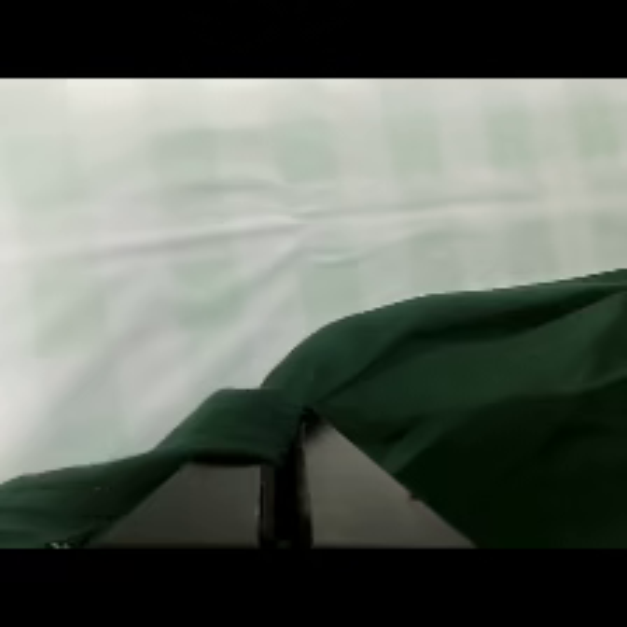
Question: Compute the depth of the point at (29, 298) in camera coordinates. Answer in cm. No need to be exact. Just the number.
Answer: 36

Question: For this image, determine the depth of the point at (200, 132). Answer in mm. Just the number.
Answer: 396

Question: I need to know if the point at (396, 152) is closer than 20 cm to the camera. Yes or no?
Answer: No.

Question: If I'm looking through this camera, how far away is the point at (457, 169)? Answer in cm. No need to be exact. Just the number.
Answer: 45

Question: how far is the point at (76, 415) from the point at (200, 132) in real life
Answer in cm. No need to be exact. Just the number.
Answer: 18

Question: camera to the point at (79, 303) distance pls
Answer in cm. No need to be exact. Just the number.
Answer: 37

